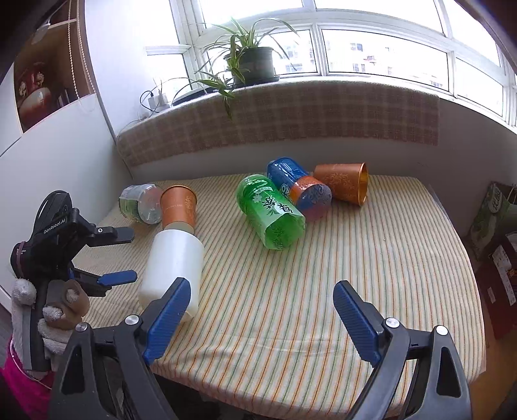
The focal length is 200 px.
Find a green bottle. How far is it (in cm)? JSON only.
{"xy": [270, 213], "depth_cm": 24.3}
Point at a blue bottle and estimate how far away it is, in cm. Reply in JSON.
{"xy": [299, 187], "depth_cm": 26.9}
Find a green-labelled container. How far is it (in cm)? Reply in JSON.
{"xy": [142, 204], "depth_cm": 33.3}
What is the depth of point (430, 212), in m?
0.26
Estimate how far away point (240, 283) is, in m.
0.24
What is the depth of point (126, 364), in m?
0.04
